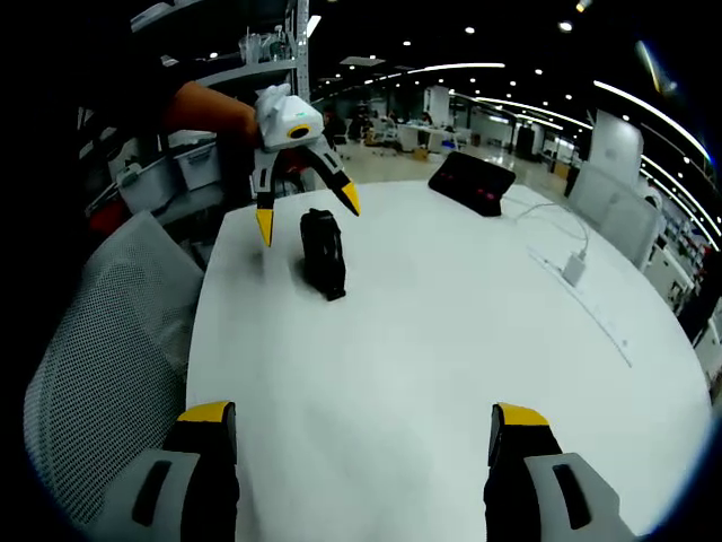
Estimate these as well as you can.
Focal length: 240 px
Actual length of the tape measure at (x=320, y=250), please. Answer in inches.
close to 4.6 inches
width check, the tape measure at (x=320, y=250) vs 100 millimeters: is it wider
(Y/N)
N
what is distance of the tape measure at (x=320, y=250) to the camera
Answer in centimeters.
28.9 centimeters or so.
